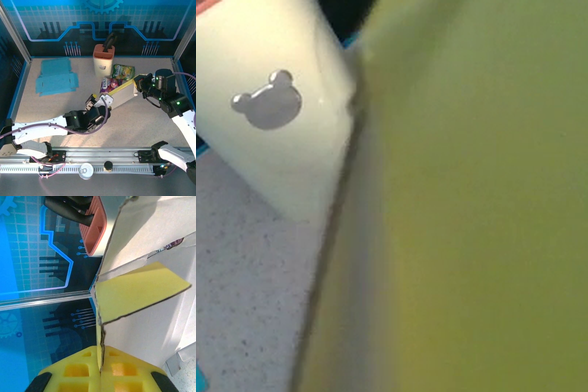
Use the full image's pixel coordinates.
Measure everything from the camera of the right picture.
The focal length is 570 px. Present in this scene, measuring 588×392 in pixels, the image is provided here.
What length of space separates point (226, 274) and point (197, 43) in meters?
0.214

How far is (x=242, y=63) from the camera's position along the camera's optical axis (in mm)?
376

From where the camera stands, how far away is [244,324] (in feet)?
1.472

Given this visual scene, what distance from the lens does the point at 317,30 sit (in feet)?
1.279

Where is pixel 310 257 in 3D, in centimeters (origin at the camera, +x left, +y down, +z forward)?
(6.7, 5.1, 46.4)

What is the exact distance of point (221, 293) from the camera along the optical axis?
0.480m

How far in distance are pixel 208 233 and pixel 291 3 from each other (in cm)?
25.8

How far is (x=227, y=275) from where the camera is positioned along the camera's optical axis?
49.1 cm

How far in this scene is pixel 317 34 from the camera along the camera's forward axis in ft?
1.283

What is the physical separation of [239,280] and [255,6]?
0.233m

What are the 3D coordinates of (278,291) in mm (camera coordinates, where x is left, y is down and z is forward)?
(92, 78, 455)

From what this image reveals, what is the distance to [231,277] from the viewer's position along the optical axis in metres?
0.487

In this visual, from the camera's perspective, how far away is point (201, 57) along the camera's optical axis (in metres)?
0.364

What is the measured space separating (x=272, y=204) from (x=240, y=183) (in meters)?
0.099
